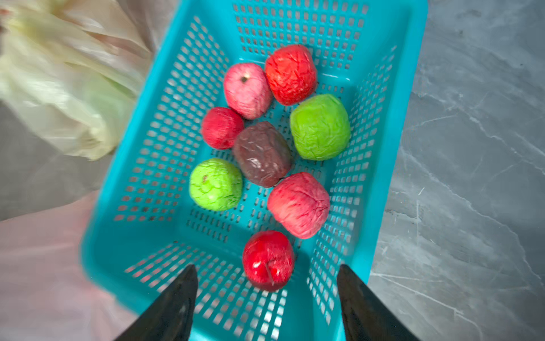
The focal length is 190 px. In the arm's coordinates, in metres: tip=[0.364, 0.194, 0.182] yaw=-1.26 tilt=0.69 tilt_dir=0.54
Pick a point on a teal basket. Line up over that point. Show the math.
Teal basket: at (150, 233)
Where the gripper would land: (288, 239)
Gap right in the picture ≈ -0.179 m
Gap up in the picture ≈ 0.002 m
Picture right, in the arm's axes = (cos(yaw), sin(yaw)) = (cos(-1.26), sin(-1.26)) = (0.306, -0.952)
Picture up, in the arm's axes = (-sin(yaw), cos(yaw)) = (0.952, 0.306)
Move = gap right * picture right + gap up * picture up = -0.179 * (0.306, -0.952) + 0.002 * (0.952, 0.306) = (-0.053, 0.171) m
Goal = tip + move = (0.364, 0.194) + (-0.053, 0.171) = (0.311, 0.365) m
Length of the move = sqrt((-0.053)^2 + 0.171^2) = 0.179 m
Lined up to begin with (within 0.02 m)? 0.179 >= 0.02, so no
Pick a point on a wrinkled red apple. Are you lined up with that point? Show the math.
Wrinkled red apple: at (267, 255)
Where the gripper would land: (288, 239)
Gap right in the picture ≈ -0.021 m
Gap up in the picture ≈ -0.013 m
Picture right, in the arm's axes = (cos(yaw), sin(yaw)) = (cos(-1.26), sin(-1.26)) = (0.306, -0.952)
Picture up, in the arm's axes = (-sin(yaw), cos(yaw)) = (0.952, 0.306)
Move = gap right * picture right + gap up * picture up = -0.021 * (0.306, -0.952) + (-0.013) * (0.952, 0.306) = (-0.019, 0.016) m
Goal = tip + move = (0.364, 0.194) + (-0.019, 0.016) = (0.345, 0.210) m
Length of the move = sqrt((-0.019)^2 + 0.016^2) = 0.025 m
Lined up (within 0.02 m)? 0.025 >= 0.02, so no
